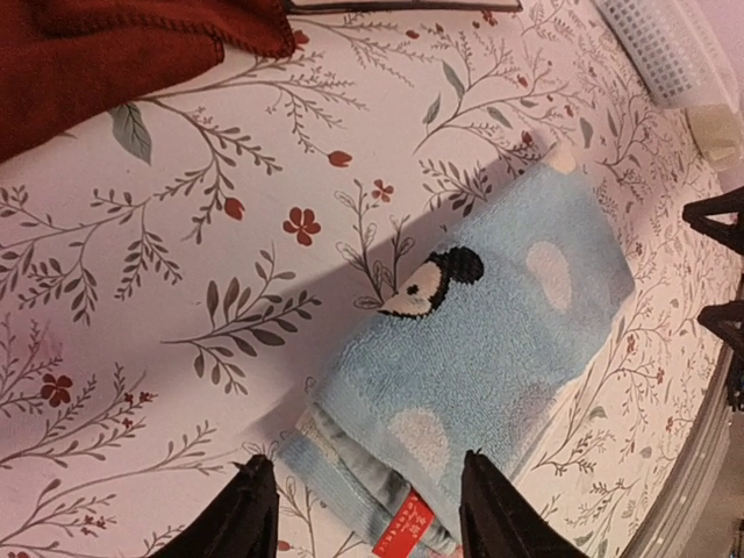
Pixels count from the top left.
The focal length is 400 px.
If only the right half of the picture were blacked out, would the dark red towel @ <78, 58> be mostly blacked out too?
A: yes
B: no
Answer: B
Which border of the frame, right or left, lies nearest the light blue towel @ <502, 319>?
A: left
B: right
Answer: B
